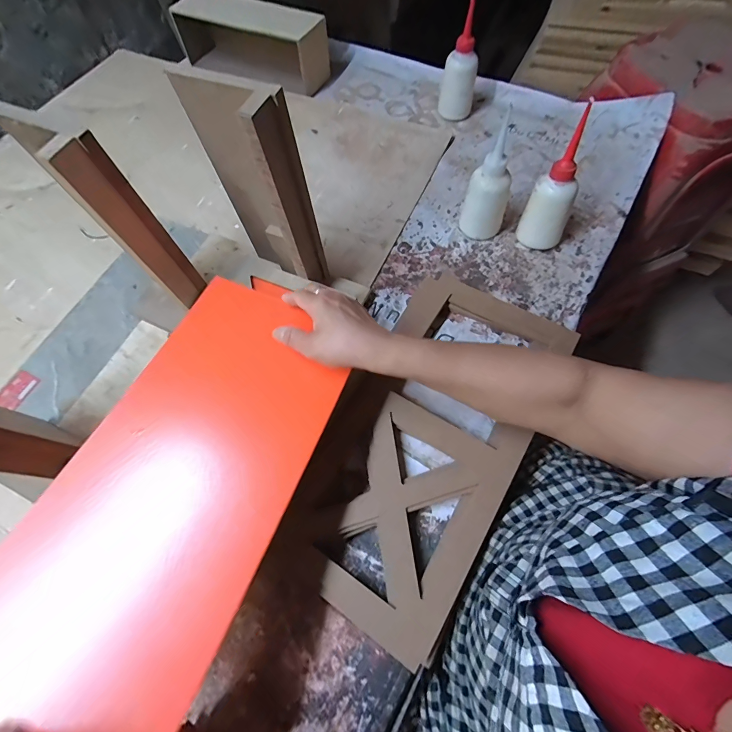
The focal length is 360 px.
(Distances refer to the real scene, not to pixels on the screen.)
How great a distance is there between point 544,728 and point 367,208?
623 millimetres

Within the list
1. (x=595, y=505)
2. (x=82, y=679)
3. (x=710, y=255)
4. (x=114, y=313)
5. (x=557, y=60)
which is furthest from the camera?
(x=710, y=255)

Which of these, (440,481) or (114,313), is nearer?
(440,481)

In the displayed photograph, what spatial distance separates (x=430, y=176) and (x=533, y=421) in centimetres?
49.5

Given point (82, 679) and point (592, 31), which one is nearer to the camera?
point (82, 679)

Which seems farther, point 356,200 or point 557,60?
point 557,60

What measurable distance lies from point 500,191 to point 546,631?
19.66 inches

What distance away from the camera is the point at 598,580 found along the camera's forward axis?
0.619ft

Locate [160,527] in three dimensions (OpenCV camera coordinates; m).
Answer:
(-0.193, 0.153, 0.336)

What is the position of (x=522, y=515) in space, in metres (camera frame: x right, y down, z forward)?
(0.172, 0.164, 0.393)

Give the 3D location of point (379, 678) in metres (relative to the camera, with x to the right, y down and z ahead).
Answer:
(0.013, 0.302, 0.345)

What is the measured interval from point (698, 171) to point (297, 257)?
2.303 feet

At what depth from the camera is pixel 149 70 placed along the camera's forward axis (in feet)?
2.596

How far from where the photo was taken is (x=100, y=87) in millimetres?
767

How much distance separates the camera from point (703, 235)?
104.4 cm

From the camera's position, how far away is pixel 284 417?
1.231ft

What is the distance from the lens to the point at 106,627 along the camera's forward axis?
291 millimetres

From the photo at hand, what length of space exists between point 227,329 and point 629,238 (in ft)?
2.670

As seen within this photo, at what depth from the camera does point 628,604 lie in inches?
6.79

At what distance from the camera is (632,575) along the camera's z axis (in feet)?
0.597

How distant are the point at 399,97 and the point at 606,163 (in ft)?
1.364

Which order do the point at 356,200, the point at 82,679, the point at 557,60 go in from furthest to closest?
1. the point at 557,60
2. the point at 356,200
3. the point at 82,679

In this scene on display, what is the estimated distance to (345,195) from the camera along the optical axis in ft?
2.046
